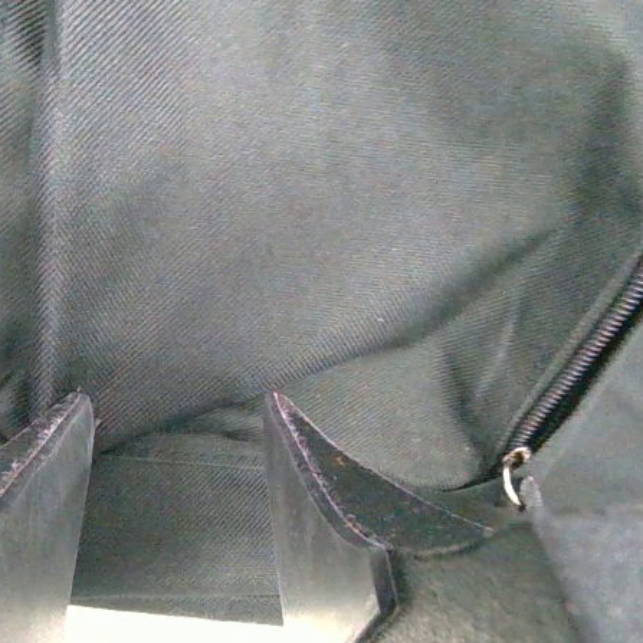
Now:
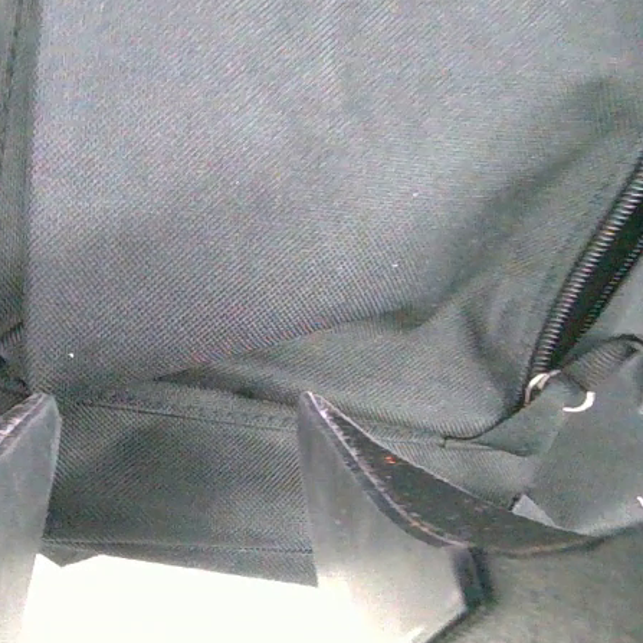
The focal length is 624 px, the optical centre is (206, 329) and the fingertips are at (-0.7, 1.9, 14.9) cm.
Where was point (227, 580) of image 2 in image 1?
[211, 624]
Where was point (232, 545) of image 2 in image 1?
[220, 594]
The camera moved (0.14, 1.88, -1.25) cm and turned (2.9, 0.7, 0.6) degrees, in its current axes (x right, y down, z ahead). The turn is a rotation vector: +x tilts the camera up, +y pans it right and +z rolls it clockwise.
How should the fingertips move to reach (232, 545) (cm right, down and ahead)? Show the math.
Same point in image 1: (220, 594)
Lens distortion: small
Without the rotation = (220, 594) rotated by (-2.9, -0.7, -0.6) degrees = (216, 632)
Disparity in y = 632 - 545 = 87 px
Pixels from centre = 632 - 329 = 303 px
Depth = (focal length · move down - pixels from centre · move ahead) / disparity = (624 · 1.88 - 303 · (-1.25)) / 87 = (1173.12 - (-378.75)) / 87 = 1551.87 / 87 = 17.8 cm
Right of the camera = (x - centre x) · depth / focal length = (232 - 206) · 17.8 / 624 = 0.7 cm
Down from the camera = (y - centre y) · depth / focal length = (545 - 329) · 17.8 / 624 = 6.2 cm
Offset = (right, down, depth) - fingertips = (0.7, 6.2, 17.8) - (-0.7, 1.9, 14.9) = (1.4, 4.3, 2.9) cm
Between the fingers? no
